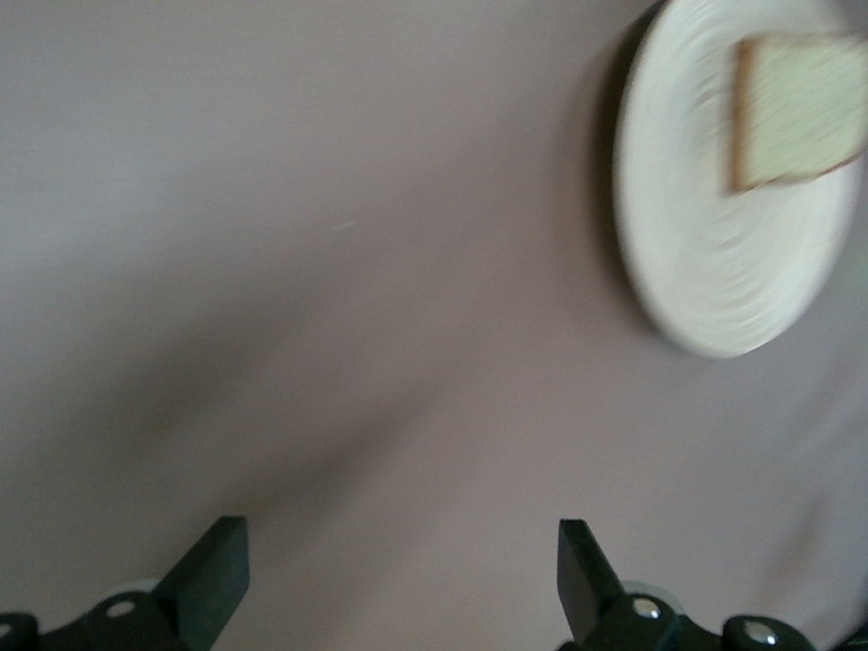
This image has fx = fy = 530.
How far is the plate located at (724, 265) in front of your fingers, counting only the gripper's forward direction?
283 mm.
Is the plate higher or lower than the gripper's aim point in the wrist camera, and by what distance?
93 mm up.
What left-right shift would put the TCP in line with the plate?
250 mm to the right.
